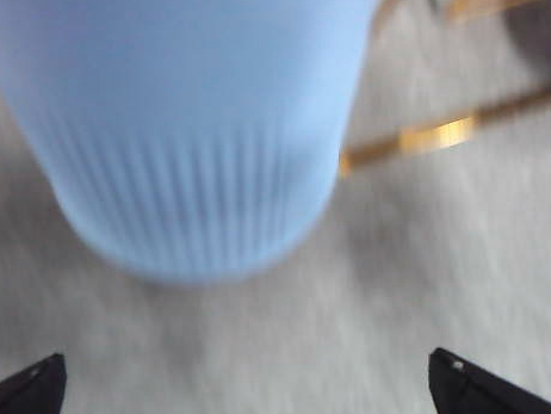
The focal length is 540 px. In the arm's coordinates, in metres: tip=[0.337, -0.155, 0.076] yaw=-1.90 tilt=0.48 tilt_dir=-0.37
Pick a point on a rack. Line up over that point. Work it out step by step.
Rack: at (437, 135)
Going straight down, the gripper lands at: (244, 354)
Gap right in the picture ≈ 0.073 m
Gap up in the picture ≈ 0.082 m
Picture right, in the arm's axes = (cos(yaw), sin(yaw)) = (cos(-1.90), sin(-1.90)) = (-0.323, -0.946)
Picture up, in the arm's axes = (-sin(yaw), cos(yaw)) = (0.946, -0.323)
Move = gap right * picture right + gap up * picture up = 0.073 * (-0.323, -0.946) + 0.082 * (0.946, -0.323) = (0.054, -0.096) m
Goal = tip + move = (0.337, -0.155) + (0.054, -0.096) = (0.391, -0.251) m
Length of the move = sqrt(0.054^2 + (-0.096)^2) = 0.110 m
Lined up already (within 0.02 m)? 0.110 >= 0.02, so no
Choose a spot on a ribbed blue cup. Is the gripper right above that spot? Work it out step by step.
Ribbed blue cup: at (179, 116)
Going straight down, the gripper lands at: (244, 354)
Gap right in the picture ≈ -0.012 m
Gap up in the picture ≈ 0.047 m
Picture right, in the arm's axes = (cos(yaw), sin(yaw)) = (cos(-1.90), sin(-1.90)) = (-0.323, -0.946)
Picture up, in the arm's axes = (-sin(yaw), cos(yaw)) = (0.946, -0.323)
Move = gap right * picture right + gap up * picture up = -0.012 * (-0.323, -0.946) + 0.047 * (0.946, -0.323) = (0.048, -0.004) m
Goal = tip + move = (0.337, -0.155) + (0.048, -0.004) = (0.385, -0.159) m
Length of the move = sqrt(0.048^2 + (-0.004)^2) = 0.048 m
Lined up (within 0.02 m)? 0.048 >= 0.02, so no
